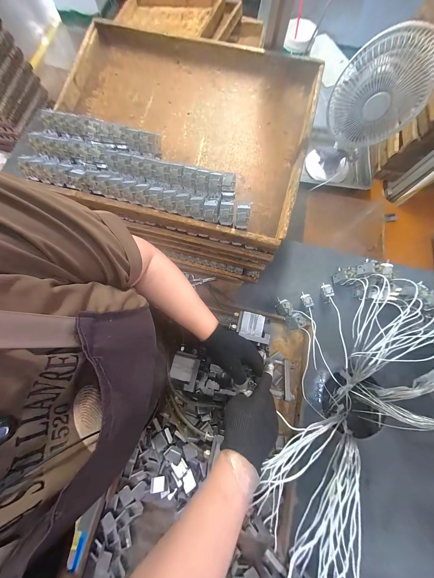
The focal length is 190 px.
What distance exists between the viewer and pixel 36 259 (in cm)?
15.7

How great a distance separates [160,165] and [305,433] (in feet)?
2.054

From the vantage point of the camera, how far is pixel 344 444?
44.6cm

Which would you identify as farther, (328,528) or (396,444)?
(396,444)

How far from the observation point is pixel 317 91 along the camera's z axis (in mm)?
374

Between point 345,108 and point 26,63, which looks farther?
point 26,63

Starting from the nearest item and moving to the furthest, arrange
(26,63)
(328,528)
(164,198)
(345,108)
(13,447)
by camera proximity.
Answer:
(13,447) < (164,198) < (328,528) < (345,108) < (26,63)

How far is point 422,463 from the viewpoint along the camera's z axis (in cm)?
48.6

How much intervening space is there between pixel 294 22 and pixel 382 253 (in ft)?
2.941

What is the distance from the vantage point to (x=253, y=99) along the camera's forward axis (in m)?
0.394

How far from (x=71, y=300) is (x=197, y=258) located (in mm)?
364

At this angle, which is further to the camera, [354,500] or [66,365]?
[354,500]

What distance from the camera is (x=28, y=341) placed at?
0.483 feet

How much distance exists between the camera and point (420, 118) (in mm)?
539

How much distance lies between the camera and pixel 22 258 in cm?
14.8

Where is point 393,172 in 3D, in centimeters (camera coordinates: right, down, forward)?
(62.0, -40.9, 65.5)

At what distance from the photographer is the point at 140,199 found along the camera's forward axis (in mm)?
326

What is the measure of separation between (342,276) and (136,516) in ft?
2.543

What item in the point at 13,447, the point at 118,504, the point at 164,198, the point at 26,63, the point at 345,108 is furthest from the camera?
the point at 26,63

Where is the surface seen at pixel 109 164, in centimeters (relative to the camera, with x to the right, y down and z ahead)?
(-19.6, -22.7, 34.0)

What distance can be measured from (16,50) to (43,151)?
77.53 inches

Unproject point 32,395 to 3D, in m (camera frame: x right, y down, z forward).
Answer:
(-0.158, 0.091, 0.159)

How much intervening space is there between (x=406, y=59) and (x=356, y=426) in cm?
89.6
